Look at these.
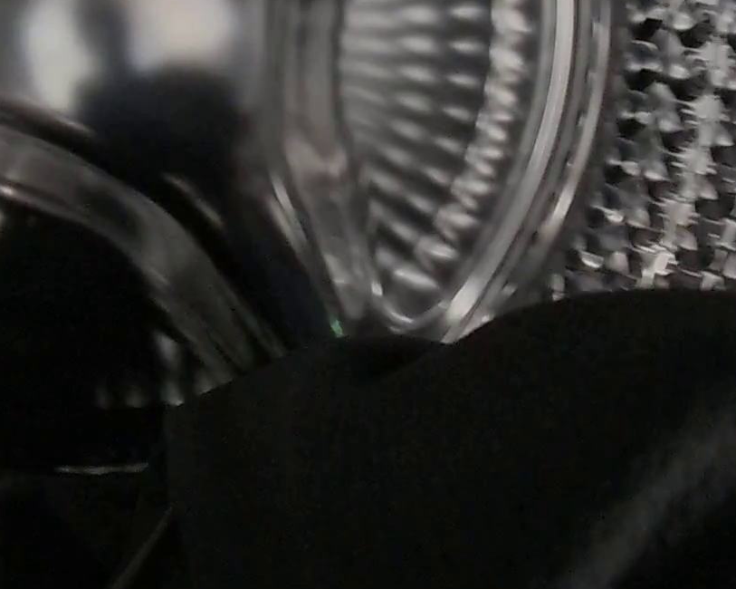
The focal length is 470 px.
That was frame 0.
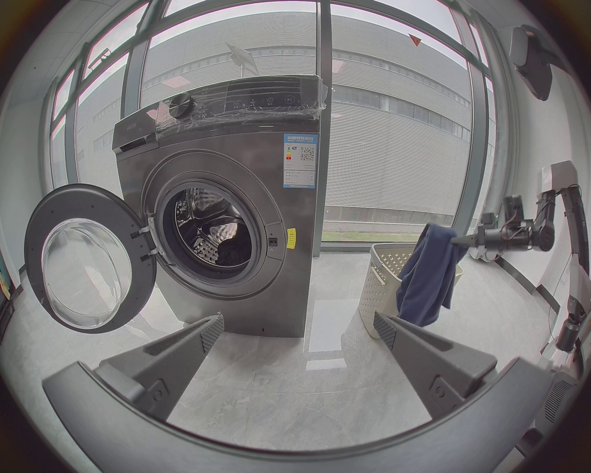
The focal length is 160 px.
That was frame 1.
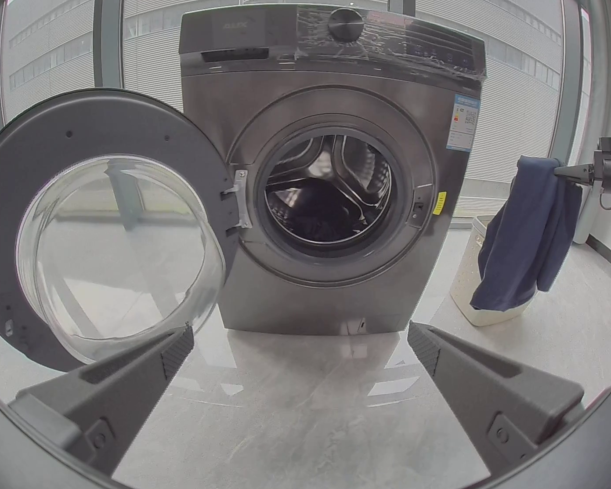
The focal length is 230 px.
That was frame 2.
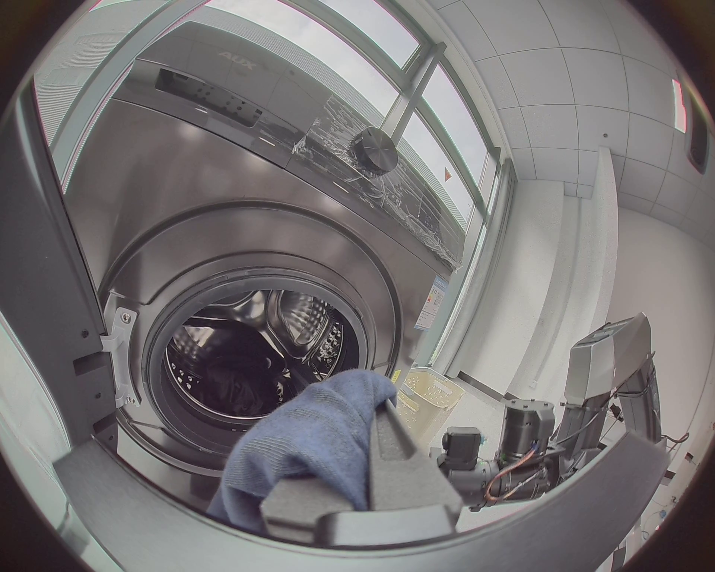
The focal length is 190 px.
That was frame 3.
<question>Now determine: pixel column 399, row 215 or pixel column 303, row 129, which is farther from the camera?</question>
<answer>pixel column 399, row 215</answer>
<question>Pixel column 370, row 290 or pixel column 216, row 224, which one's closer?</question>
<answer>pixel column 216, row 224</answer>
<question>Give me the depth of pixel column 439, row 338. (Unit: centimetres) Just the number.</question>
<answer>192.0</answer>
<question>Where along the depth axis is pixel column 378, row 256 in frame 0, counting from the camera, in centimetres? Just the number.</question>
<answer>23.8</answer>
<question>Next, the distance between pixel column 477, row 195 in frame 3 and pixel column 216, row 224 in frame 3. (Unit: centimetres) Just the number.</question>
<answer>241.6</answer>
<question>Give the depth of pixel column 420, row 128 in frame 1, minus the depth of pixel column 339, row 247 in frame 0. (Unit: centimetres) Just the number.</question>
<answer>66.3</answer>
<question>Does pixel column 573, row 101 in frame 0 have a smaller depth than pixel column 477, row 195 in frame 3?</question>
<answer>Yes.</answer>
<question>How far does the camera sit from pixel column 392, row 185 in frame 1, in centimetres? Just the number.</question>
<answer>109.0</answer>
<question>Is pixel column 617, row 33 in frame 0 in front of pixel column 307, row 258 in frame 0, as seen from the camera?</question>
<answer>No.</answer>
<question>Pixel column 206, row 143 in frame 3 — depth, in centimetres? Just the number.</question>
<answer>11.9</answer>
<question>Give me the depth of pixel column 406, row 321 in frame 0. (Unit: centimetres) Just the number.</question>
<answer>27.3</answer>
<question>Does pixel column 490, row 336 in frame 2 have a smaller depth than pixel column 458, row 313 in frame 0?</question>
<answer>No.</answer>
